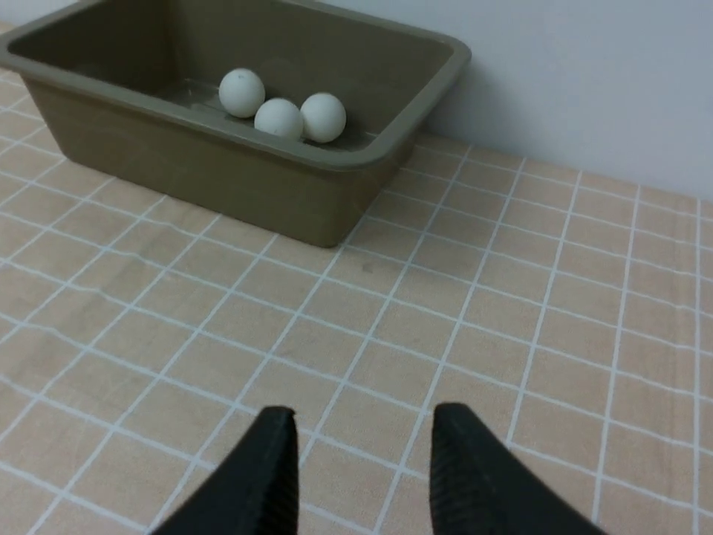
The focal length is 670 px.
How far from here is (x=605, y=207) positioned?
556 millimetres

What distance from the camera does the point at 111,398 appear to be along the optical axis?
1.204 feet

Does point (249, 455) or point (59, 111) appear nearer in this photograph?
point (249, 455)

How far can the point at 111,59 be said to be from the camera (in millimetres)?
572

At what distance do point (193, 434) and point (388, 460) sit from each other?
0.104m

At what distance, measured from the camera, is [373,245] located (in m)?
0.492

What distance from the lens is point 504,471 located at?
3.56 inches

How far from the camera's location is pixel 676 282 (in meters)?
0.486

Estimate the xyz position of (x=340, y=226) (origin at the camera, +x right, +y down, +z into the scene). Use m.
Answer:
(-0.011, -0.029, 0.466)

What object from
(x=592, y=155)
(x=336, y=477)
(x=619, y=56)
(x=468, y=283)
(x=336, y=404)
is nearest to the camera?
(x=336, y=477)

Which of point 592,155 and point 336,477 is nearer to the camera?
point 336,477

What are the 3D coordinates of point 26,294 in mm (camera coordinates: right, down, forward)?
(-209, 17, 425)

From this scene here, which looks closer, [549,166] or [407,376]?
[407,376]

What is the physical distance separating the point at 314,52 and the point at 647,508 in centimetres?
43.9

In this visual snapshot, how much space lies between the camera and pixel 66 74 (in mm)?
457

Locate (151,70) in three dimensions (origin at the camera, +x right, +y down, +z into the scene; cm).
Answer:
(-18.7, -18.0, 61.8)

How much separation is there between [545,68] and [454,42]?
7.9cm

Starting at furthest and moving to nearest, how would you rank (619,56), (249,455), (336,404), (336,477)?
(619,56), (336,404), (336,477), (249,455)

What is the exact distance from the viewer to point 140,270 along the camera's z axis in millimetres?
452

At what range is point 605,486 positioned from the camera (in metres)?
0.349

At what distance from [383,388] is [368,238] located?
5.66 inches

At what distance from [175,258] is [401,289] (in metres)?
0.157

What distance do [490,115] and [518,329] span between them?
240 mm
